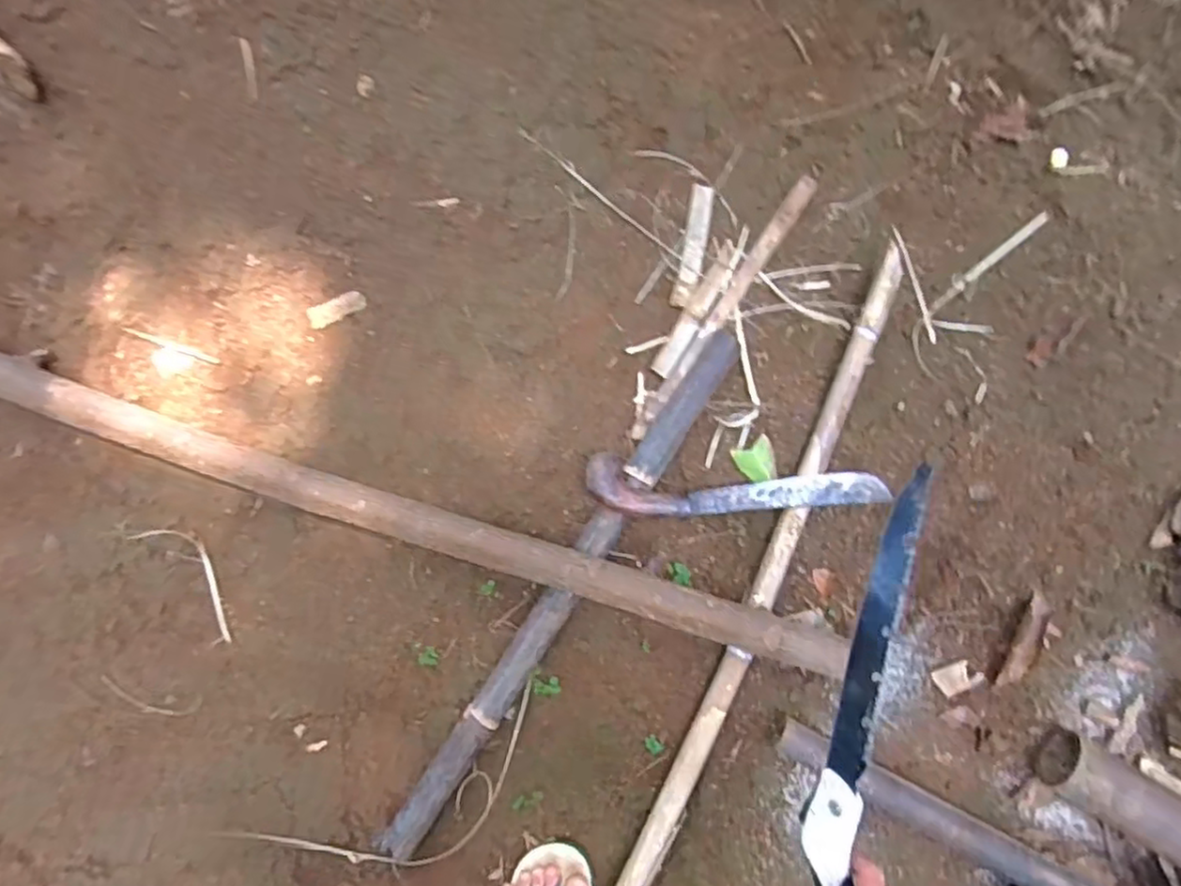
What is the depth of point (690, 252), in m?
0.975
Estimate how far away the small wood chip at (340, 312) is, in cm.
99.5
